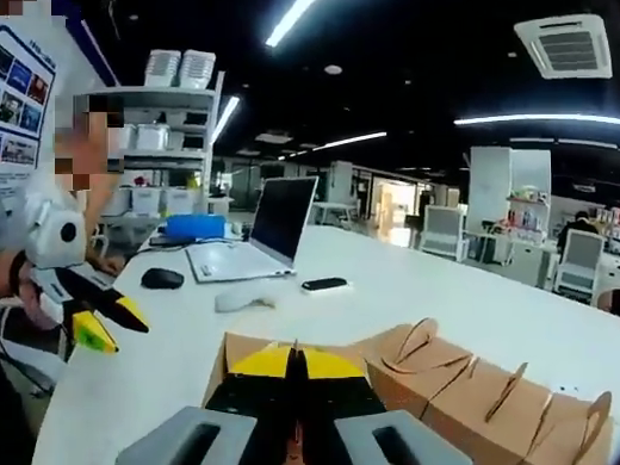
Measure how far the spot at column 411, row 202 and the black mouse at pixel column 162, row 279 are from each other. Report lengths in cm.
I get 531.6 centimetres.
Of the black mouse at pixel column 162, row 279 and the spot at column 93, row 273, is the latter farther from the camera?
No
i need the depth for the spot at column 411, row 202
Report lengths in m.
It's roughly 5.087 metres from the lens.
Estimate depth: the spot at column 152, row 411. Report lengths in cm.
Approximately 16.4 centimetres.
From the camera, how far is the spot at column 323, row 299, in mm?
I'd estimate 513 millimetres.
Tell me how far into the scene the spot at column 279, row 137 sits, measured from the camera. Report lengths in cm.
Roughly 533.1 centimetres from the viewpoint.
